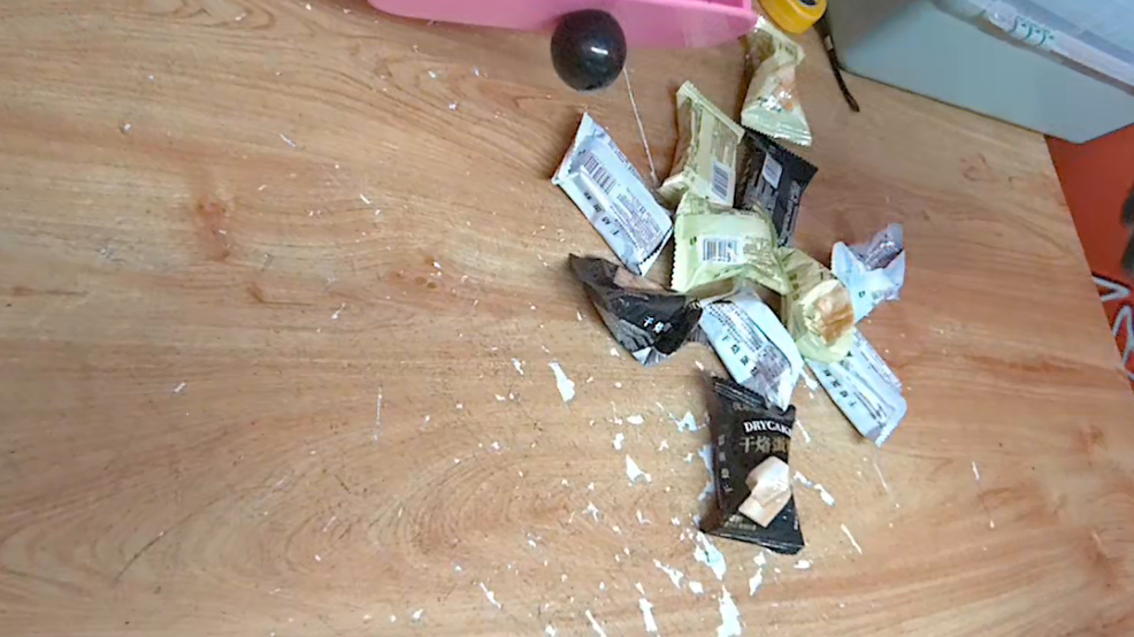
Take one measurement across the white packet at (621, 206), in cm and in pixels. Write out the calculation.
Actual span ≈ 6.9 cm
Edge pixels: (571, 147), (659, 250)
Span in the image = √((659 − 571)² + (250 − 147)²) = 135 px
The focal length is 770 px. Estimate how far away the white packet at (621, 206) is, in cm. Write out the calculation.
Distance from the camera = focal length × actual span / span in the image = 770 × 6.9 / 135 = 39.4 cm
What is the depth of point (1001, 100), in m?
0.680
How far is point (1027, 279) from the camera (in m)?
0.661
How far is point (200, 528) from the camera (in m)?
0.265
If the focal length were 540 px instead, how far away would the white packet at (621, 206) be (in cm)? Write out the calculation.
Distance from the camera = focal length × actual span / span in the image = 540 × 6.9 / 135 = 27.6 cm
